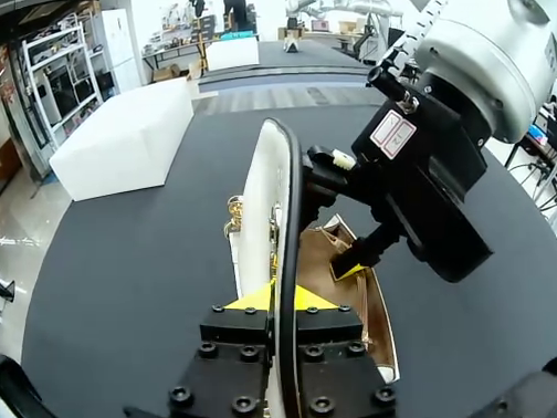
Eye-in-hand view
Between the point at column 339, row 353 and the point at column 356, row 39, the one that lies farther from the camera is the point at column 356, row 39.
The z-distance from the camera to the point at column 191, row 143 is 59.7cm.
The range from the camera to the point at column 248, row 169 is 49.7cm.
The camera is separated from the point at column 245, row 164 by 51.3cm.
